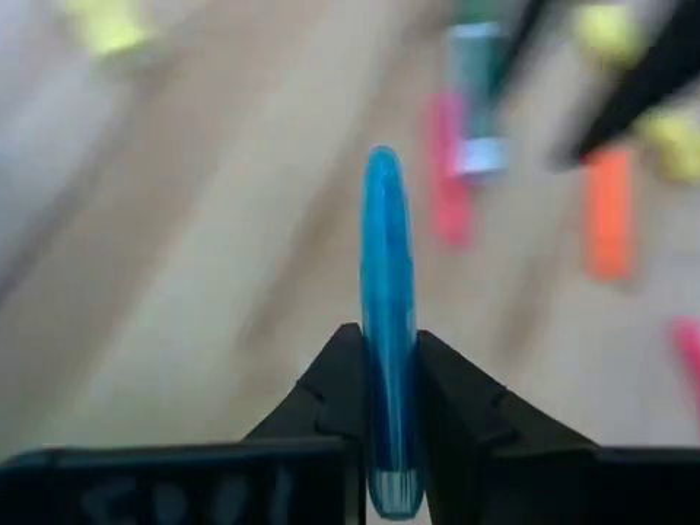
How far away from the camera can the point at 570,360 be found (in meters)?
0.233

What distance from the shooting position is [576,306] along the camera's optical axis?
0.794 feet

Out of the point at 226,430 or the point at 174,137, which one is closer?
the point at 226,430

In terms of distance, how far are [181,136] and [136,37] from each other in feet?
0.151

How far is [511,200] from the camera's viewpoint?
0.252 meters

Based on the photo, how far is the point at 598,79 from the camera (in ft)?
0.960

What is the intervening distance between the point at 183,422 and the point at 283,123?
0.144m

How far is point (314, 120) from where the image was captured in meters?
0.238

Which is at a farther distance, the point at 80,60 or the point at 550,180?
the point at 550,180

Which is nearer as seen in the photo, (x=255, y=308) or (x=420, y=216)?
(x=255, y=308)

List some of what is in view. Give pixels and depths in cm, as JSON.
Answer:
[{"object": "blue marker", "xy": [382, 277], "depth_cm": 10.5}]

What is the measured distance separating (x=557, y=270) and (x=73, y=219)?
0.231m

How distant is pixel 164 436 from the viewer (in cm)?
18.2

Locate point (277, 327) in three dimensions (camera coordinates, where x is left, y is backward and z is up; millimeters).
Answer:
(31, -205, -28)

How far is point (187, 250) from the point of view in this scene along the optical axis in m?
0.205

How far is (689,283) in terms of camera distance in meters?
0.263

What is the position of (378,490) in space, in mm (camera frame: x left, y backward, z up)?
(-5, -84, -41)

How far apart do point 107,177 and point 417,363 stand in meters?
0.177
